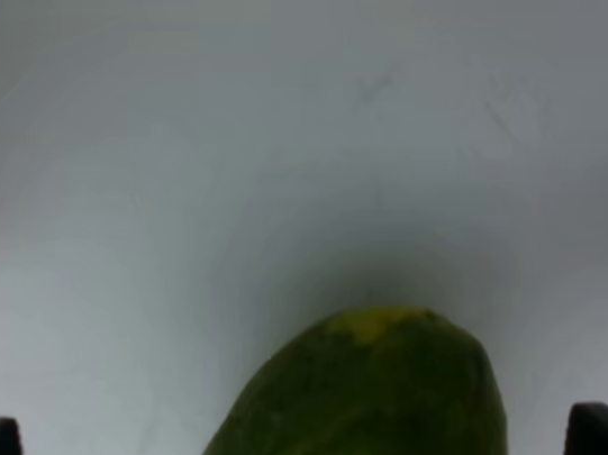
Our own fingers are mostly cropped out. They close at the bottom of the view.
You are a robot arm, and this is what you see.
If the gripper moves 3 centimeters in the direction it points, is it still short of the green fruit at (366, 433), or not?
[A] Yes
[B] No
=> [B] No
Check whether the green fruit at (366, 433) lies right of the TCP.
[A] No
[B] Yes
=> [B] Yes
